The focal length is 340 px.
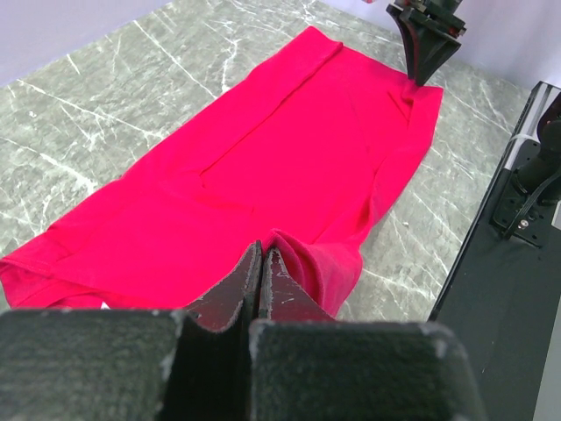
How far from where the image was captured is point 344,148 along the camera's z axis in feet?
1.68

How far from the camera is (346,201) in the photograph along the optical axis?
0.46 metres

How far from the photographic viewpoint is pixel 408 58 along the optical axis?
0.55m

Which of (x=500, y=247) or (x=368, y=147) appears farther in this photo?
(x=368, y=147)

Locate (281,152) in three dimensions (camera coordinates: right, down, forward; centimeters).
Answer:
(0.4, -8.8, 49.8)

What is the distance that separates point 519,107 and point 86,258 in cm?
72.3

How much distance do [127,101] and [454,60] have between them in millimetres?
615

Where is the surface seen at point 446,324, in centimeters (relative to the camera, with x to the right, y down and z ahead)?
(18.8, 12.6, 38.2)

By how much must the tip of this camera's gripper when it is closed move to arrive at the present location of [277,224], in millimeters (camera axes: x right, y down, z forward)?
(4, -2, 282)

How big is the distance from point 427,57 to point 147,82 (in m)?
0.45

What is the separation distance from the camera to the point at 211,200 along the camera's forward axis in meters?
0.44

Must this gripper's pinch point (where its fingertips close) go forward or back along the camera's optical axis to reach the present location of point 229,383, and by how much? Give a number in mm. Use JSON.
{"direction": "back", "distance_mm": 90}

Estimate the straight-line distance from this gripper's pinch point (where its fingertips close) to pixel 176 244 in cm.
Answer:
27.5

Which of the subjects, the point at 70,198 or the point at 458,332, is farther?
the point at 70,198

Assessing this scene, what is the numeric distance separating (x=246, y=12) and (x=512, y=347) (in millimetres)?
734

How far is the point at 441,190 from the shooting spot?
0.49 m

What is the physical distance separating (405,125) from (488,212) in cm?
18.3

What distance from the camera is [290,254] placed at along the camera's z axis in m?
0.14

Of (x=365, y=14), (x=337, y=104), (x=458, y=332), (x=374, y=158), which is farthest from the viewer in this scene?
(x=365, y=14)

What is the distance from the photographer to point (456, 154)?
53.0cm

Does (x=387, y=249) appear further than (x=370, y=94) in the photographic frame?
No

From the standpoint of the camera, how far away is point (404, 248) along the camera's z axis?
43.3cm

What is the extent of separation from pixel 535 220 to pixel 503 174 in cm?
8.4

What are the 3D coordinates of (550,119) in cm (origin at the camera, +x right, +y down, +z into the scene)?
(32.8, -11.3, 41.1)

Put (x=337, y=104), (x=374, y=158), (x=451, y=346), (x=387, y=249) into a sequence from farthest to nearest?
(x=337, y=104) > (x=374, y=158) > (x=387, y=249) > (x=451, y=346)

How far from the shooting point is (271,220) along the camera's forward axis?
43.4cm

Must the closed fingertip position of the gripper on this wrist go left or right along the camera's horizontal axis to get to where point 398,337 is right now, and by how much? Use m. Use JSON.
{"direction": "right", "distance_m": 0.017}
